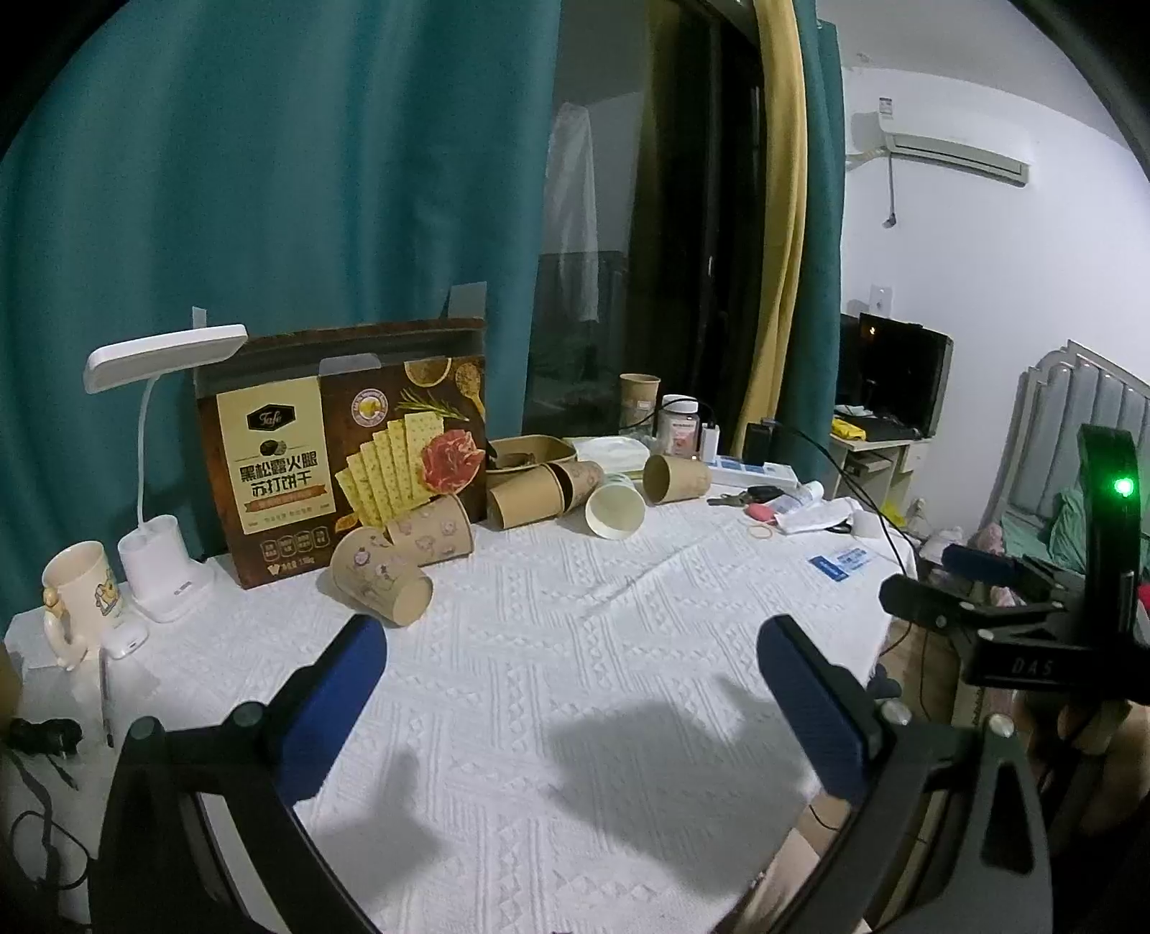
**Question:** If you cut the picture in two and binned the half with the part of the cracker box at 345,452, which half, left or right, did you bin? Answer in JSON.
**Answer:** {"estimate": "left"}

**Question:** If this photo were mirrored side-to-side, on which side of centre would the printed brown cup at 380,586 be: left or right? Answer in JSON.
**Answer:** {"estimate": "right"}

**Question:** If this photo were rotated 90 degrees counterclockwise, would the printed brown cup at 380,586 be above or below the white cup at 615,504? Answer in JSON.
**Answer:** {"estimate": "below"}

